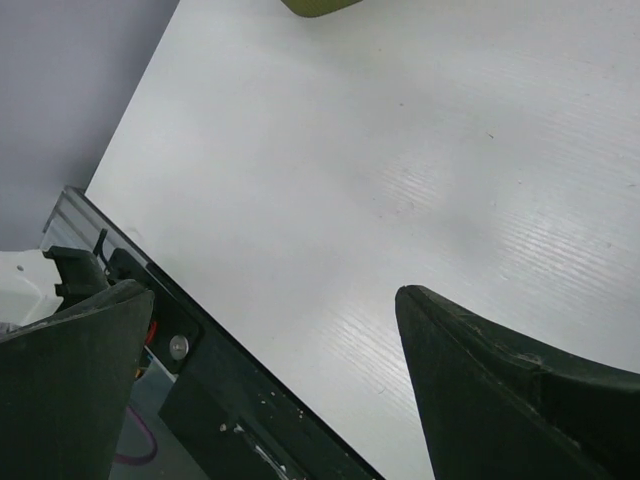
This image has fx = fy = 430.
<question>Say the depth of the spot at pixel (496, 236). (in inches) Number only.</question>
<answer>15</answer>
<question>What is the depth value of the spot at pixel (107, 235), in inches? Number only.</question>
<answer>24</answer>
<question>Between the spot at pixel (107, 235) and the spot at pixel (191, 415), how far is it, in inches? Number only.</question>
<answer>12</answer>
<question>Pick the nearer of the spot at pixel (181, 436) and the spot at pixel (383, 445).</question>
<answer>spot at pixel (383, 445)</answer>
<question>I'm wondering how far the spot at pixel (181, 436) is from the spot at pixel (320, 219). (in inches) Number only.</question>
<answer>12</answer>
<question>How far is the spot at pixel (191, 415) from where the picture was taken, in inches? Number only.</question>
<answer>19</answer>
